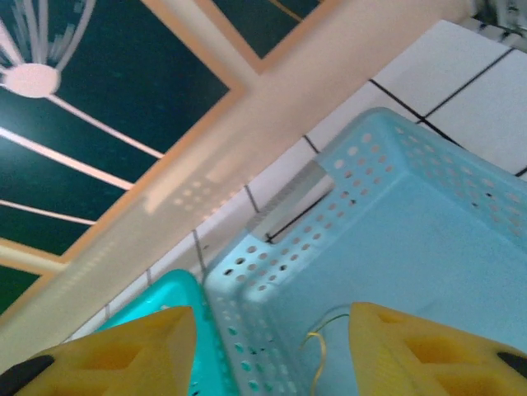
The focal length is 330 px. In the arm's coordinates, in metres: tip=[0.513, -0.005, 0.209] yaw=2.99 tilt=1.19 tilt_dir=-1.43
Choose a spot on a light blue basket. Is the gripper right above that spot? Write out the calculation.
Light blue basket: pixel (417, 230)
Going straight down, the gripper lands at: (436, 385)
Error right in the image ≈ 0.020 m, after correcting for the viewing angle (in raw pixels, the point is left of the landing spot)
Error up in the image ≈ 0.110 m
Image right, in the arm's axes = (cos(yaw), sin(yaw)) = (cos(2.99), sin(2.99)) = (-0.989, 0.151)
Image up, in the arm's axes = (-sin(yaw), cos(yaw)) = (-0.151, -0.989)
Move = error right · image right + error up · image up = 0.020 · (-0.989, 0.151) + 0.110 · (-0.151, -0.989) = (-0.036, -0.106) m
New position = tip + move = (0.513, -0.005) + (-0.036, -0.106) = (0.477, -0.111) m
Distance to move = √((-0.036)² + (-0.106)²) = 0.112 m
Lined up (within 0.02 m)? 0.112 ≥ 0.02, so no
